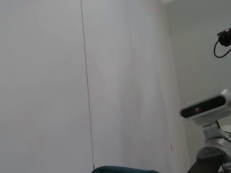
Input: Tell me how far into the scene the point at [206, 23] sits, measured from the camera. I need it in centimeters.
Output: 163.9 centimeters
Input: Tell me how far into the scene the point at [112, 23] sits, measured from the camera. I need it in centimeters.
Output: 94.5 centimeters
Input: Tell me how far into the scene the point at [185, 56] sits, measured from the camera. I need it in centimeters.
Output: 169.1 centimeters
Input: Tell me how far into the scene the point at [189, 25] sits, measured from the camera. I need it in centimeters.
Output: 170.4 centimeters
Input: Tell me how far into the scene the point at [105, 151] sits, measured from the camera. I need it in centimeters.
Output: 72.5 centimeters
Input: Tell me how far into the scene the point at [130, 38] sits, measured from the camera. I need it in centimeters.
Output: 107.3 centimeters
